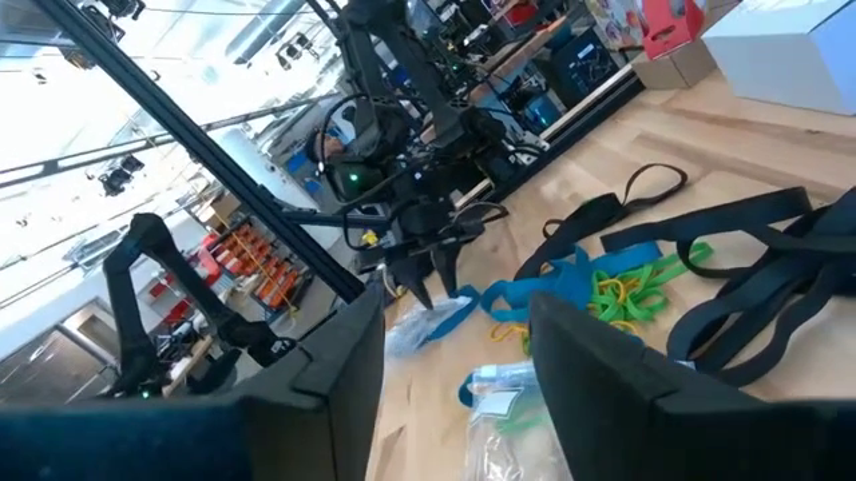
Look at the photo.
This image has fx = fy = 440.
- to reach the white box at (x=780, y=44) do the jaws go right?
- Yes.
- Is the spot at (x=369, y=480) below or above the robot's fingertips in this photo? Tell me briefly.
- In the photo, the spot at (x=369, y=480) is below the robot's fingertips.
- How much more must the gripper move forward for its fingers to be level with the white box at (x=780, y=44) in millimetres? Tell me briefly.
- 279 mm or so.
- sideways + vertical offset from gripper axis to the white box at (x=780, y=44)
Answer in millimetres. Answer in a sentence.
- It's 269 mm right and 79 mm up in the gripper's frame.
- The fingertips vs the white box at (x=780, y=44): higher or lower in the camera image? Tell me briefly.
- In the camera image, the fingertips appear lower than the white box at (x=780, y=44).
